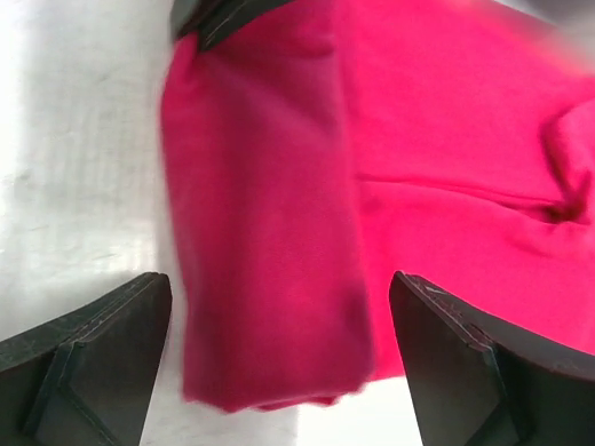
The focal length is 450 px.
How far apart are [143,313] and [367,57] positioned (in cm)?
15.8

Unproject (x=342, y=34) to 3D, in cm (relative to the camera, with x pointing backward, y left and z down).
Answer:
(-20.7, -2.1, -8.7)

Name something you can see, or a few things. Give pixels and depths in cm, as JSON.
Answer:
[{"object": "t-shirt", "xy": [261, 235], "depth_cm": 15.6}]

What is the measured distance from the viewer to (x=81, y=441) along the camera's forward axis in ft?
0.285

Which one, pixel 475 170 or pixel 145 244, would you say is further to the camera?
pixel 475 170

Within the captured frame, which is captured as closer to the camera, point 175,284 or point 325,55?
point 175,284

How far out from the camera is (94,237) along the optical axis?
0.499 ft

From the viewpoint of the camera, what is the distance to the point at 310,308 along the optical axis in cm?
15.2

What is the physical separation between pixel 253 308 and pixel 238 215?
3.3 centimetres

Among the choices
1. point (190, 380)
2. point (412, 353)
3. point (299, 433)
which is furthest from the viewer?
point (299, 433)

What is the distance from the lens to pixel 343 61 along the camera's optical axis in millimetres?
207

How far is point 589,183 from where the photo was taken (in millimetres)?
276

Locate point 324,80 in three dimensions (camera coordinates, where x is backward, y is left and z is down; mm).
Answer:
(-186, -11, -59)

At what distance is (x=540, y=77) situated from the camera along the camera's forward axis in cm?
28.5

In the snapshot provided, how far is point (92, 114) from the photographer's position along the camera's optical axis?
155 mm

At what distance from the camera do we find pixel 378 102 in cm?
21.6

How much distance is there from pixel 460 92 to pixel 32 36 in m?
0.202

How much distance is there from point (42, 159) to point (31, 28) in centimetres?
4.5
